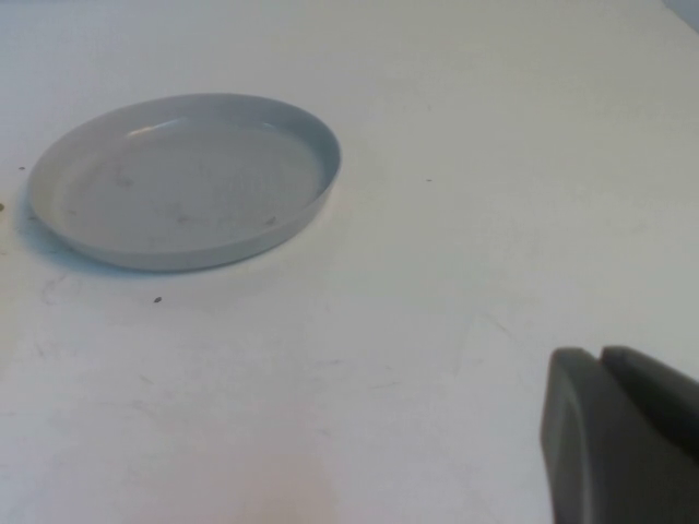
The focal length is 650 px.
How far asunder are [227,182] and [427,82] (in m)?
0.21

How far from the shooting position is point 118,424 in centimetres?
28.3

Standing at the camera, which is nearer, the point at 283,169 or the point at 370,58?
the point at 283,169

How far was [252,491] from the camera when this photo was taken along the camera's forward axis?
25.8 centimetres

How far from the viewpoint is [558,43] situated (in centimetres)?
61.8

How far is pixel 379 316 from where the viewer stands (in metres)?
0.34

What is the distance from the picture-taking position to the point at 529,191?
1.390 ft

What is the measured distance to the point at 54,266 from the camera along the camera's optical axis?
1.195 ft

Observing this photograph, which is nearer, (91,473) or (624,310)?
(91,473)

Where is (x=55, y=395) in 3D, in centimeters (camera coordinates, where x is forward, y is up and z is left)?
(29.5, -5.6, 12.7)

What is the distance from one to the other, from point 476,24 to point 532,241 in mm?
353

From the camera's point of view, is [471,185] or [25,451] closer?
[25,451]

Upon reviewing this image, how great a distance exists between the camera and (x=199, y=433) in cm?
27.9

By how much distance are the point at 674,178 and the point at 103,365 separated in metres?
0.37

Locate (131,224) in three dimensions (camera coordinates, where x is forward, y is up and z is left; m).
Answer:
(0.395, 0.027, 0.125)

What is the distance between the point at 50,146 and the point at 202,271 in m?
0.16

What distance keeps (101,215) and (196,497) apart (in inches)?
8.25

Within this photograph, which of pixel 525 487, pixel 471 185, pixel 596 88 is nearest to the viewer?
pixel 525 487

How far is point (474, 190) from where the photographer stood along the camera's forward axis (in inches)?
16.71

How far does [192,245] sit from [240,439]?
0.462 ft

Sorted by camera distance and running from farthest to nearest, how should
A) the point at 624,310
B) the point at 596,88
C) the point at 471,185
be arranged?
the point at 596,88 → the point at 471,185 → the point at 624,310

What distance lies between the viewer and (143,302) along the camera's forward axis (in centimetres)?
34.2

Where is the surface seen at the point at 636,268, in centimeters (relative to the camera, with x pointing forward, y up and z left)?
(36.6, 0.1, -16.3)
